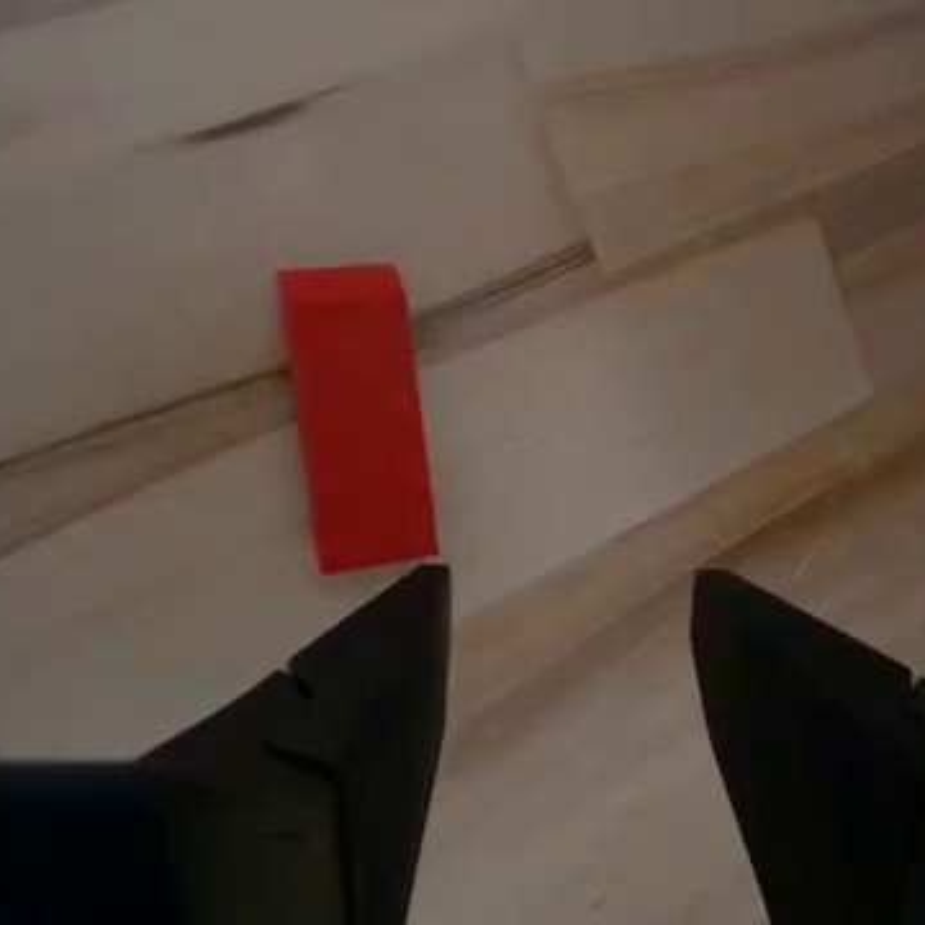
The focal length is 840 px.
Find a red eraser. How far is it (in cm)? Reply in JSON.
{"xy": [345, 309], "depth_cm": 13.6}
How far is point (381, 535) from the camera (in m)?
0.140
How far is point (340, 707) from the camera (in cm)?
6.7
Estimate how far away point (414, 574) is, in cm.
10.2
